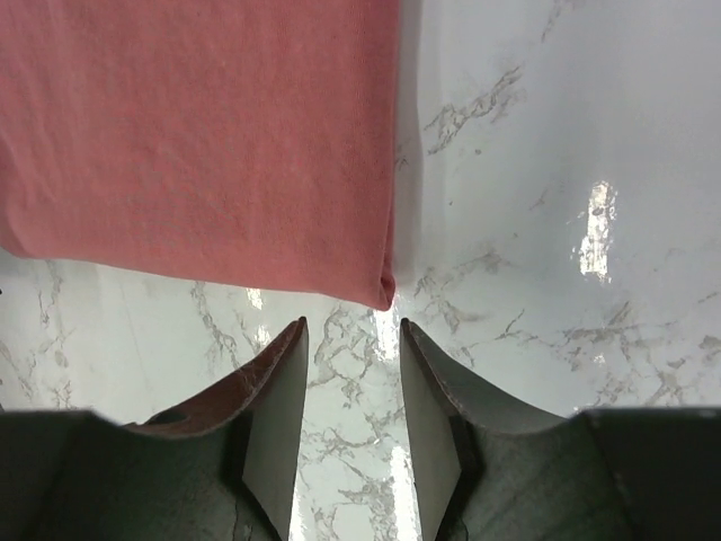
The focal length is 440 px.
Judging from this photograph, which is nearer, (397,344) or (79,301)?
(397,344)

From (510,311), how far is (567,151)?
62 mm

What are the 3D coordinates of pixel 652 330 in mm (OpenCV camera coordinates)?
(104, 21, 153)

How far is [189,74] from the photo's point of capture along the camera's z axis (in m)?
0.178

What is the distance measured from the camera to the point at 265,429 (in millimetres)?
81

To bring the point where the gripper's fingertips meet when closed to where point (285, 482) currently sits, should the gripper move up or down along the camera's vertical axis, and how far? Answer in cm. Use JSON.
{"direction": "down", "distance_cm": 2.9}

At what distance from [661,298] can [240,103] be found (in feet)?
0.557

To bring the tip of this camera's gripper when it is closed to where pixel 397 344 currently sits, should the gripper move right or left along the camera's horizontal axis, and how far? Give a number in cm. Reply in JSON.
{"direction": "right", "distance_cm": 1.9}

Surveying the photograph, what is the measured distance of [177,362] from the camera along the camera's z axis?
25.5 cm

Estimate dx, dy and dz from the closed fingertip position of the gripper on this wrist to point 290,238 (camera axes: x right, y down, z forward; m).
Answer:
(-0.024, -0.034, 0.021)

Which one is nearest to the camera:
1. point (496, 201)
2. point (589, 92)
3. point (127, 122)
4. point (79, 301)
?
point (589, 92)

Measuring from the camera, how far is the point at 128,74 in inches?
7.33

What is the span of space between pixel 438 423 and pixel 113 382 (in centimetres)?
27.5

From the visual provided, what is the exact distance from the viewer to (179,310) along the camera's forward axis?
0.794 ft

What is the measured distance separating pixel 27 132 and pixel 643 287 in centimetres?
28.3

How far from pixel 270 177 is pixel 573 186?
11.0 centimetres

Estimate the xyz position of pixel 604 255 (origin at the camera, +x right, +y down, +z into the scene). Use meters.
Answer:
(0.086, -0.006, 0.153)

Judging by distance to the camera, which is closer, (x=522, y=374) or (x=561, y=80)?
(x=561, y=80)

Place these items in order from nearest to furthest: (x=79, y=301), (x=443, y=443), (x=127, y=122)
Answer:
(x=443, y=443), (x=127, y=122), (x=79, y=301)

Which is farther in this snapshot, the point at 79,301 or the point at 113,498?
the point at 79,301

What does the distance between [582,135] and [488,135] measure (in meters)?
0.031

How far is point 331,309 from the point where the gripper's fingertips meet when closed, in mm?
55

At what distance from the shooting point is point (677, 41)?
12.9cm

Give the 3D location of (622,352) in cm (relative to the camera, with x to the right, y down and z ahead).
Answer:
(9.6, 2.9, 16.0)

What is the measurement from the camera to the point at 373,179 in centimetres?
15.9

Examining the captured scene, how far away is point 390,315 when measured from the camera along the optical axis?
19.2 centimetres

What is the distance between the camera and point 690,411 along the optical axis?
0.112 feet
